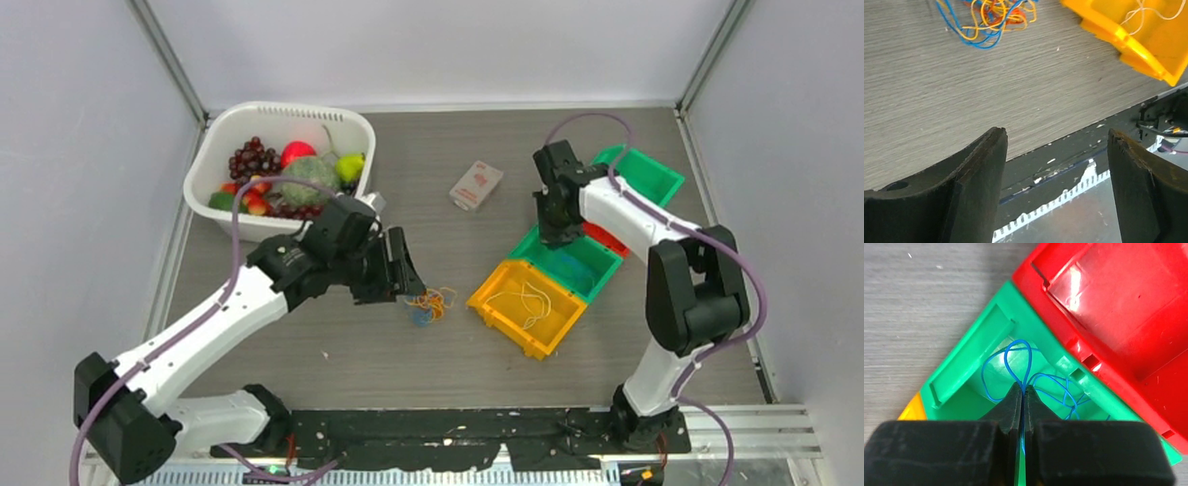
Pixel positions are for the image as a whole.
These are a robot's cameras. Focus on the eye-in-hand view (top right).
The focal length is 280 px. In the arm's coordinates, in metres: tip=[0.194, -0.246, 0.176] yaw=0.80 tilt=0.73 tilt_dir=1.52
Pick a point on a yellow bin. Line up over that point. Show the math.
Yellow bin: at (1146, 63)
Where the gripper would land: (965, 62)
Offset right in the image: about 0.184 m
Offset up in the image: about -0.013 m
Image right, in the arm's axes = (cos(yaw), sin(yaw)) = (cos(0.80), sin(0.80)) = (0.697, 0.717)
Image up, in the arm's axes = (-sin(yaw), cos(yaw)) = (-0.717, 0.697)
Move = offset right * image right + offset up * image up = 0.184 * (0.697, 0.717) + (-0.013) * (-0.717, 0.697) = (0.138, 0.123) m
Target = tip + move = (0.194, -0.246) + (0.138, 0.123) = (0.332, -0.123) m
Distance to move = sqrt(0.138^2 + 0.123^2) = 0.185 m
Lined up already (within 0.02 m)? 0.185 >= 0.02, so no
